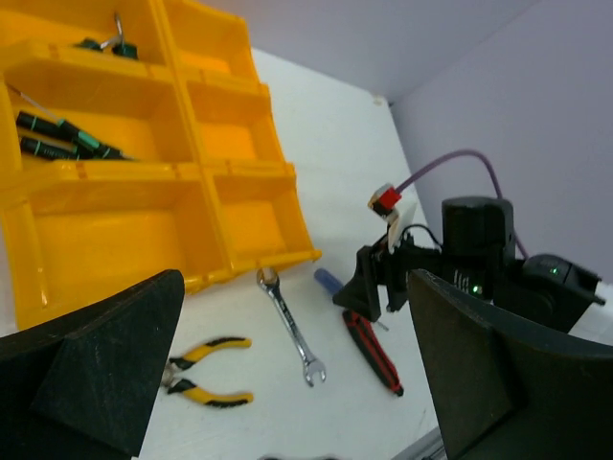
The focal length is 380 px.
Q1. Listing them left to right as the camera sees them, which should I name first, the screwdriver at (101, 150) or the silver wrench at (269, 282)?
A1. the screwdriver

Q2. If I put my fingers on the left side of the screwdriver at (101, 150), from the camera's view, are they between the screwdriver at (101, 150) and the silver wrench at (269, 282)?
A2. no

